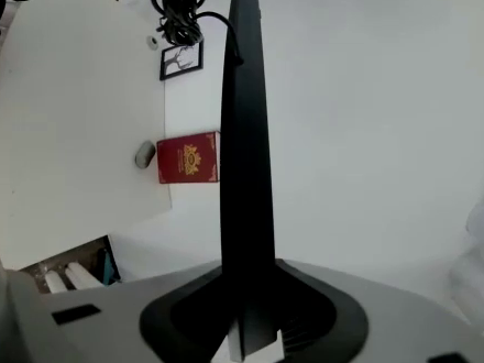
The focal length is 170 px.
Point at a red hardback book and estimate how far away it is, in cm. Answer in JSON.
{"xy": [188, 158], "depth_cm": 56.9}
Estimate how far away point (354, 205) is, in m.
0.49
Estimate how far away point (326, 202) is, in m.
0.52
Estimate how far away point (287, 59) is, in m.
0.49
